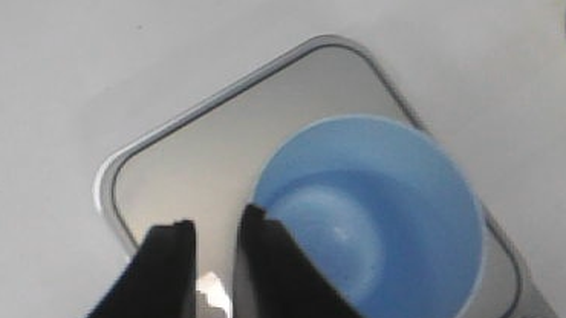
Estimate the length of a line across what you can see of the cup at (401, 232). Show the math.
Real size ≈ 7.3 cm
Edges: (304, 129), (467, 303)
Size in pixels = sqrt((467 - 304)^2 + (303 - 129)^2) = 238 px
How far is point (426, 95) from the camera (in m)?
0.372
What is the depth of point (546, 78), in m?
0.378
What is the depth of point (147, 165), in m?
0.321
